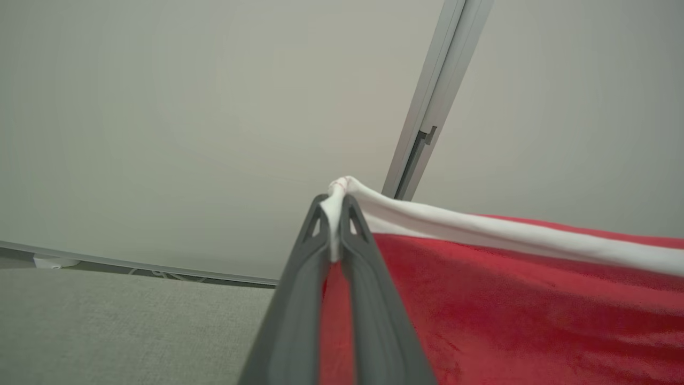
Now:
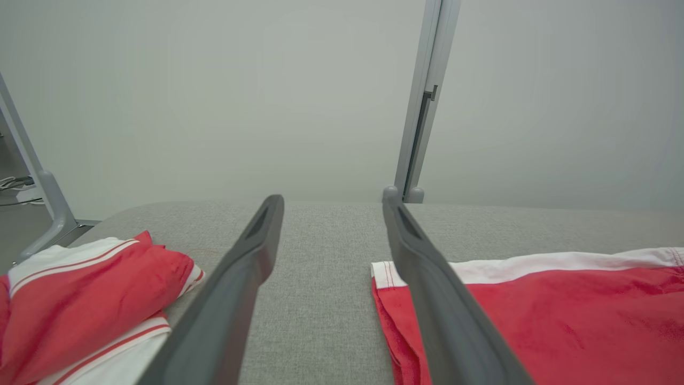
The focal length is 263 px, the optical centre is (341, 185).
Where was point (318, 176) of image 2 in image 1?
[273, 215]
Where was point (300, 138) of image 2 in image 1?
[253, 167]
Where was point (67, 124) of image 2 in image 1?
out of view
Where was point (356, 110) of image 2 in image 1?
[330, 142]
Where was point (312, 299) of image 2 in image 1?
out of view
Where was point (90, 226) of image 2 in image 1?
out of view
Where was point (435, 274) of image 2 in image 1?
on the gripper
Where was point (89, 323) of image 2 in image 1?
out of view
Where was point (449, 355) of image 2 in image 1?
on the gripper
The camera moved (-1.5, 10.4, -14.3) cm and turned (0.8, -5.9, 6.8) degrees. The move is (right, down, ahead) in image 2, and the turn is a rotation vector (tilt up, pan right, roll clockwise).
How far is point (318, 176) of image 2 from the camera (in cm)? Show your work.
In image 1: (273, 215)
Lens distortion: small
With the camera's turn undone = (273, 215) rotated by (-0.8, 5.9, -6.8) degrees = (305, 224)
Parallax in y = 224 − 176 = 48 px
Pixels from centre = 224 − 185 = 39 px
Depth = (focal length × move down − pixels from centre × move ahead) / parallax = (263 × 10.4 − 39 × (-14.3)) / 48 = (2735.2 − (-557.7)) / 48 = 3292.9 / 48 = 68.6 cm
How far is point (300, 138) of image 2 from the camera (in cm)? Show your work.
In image 1: (253, 167)
Lens distortion: small
With the camera's turn undone = (253, 167) rotated by (-0.8, 5.9, -6.8) degrees = (281, 180)
Parallax in y = 180 − 138 = 42 px
Pixels from centre = 180 − 185 = -5 px
Depth = (focal length × move down − pixels from centre × move ahead) / parallax = (263 × 10.4 − (-5) × (-14.3)) / 42 = (2735.2 − 71.5) / 42 = 2663.7 / 42 = 63.4 cm
